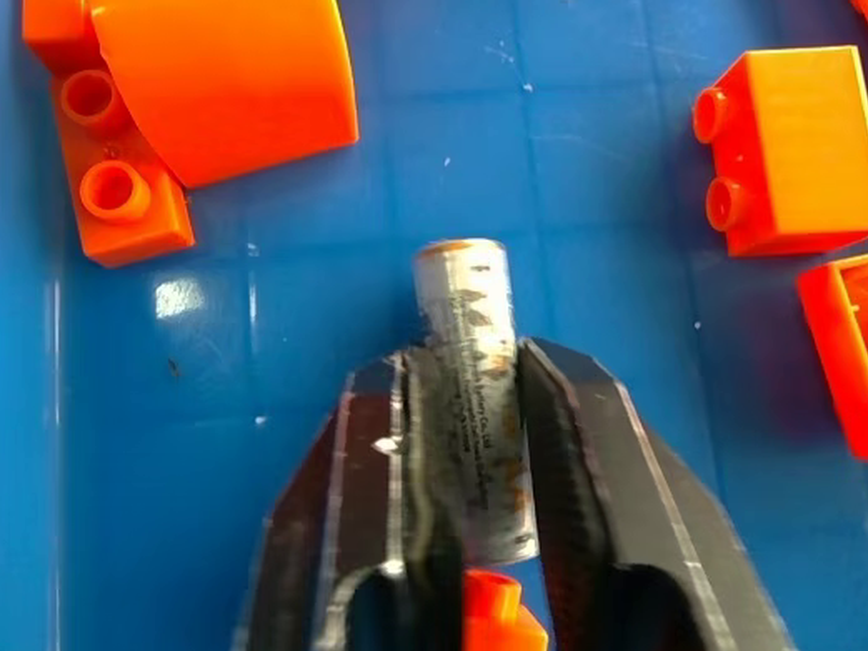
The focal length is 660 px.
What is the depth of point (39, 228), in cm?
10.6
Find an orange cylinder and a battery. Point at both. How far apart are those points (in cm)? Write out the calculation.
Orange cylinder: at (217, 32), depth: about 8.6 cm
Battery: at (468, 322), depth: about 9.5 cm
Offset across the image: about 5.1 cm
Depth offset = 9.5 - 8.6 = 0.9 cm
Total distance = sqrt(offset across the image^2 + depth offset^2) = sqrt(5.1^2 + 0.9^2) = 5.2 cm
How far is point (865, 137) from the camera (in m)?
0.102
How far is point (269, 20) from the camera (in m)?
0.087
